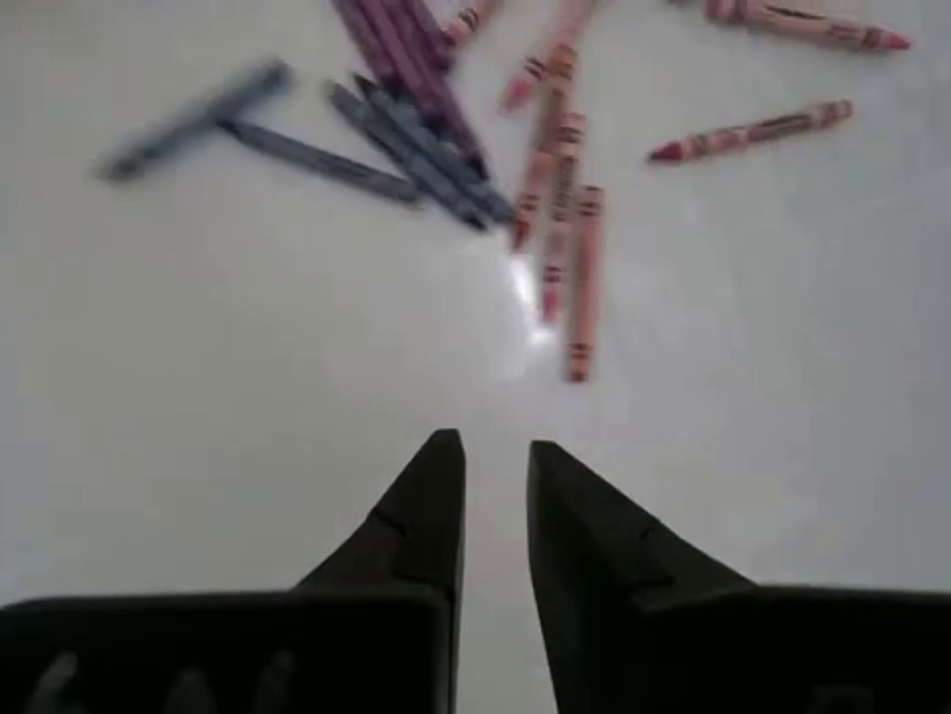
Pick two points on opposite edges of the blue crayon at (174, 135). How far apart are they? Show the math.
True size ~ 9.4 cm
Edge pixels: (106, 177), (286, 67)
Size in the image = sqrt((286 - 106)**2 + (177 - 67)**2) = 211 px
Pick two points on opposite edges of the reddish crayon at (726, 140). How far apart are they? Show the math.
True size ~ 9.4 cm
Edge pixels: (650, 159), (852, 109)
Size in the image = sqrt((852 - 650)**2 + (159 - 109)**2) = 208 px
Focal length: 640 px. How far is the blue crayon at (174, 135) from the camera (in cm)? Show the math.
Depth = focal length * true size / size in the image = 640 * 9.4 / 211 = 28.5 cm
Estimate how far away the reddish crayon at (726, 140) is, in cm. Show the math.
Depth = focal length * true size / size in the image = 640 * 9.4 / 208 = 28.9 cm
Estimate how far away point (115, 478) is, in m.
0.259
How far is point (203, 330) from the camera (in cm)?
27.1
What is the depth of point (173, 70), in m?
0.291
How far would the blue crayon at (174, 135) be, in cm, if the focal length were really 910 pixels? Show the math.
Depth = focal length * true size / size in the image = 910 * 9.4 / 211 = 40.5 cm
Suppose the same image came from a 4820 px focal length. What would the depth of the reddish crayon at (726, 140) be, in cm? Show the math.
Depth = focal length * true size / size in the image = 4820 * 9.4 / 208 = 217.8 cm
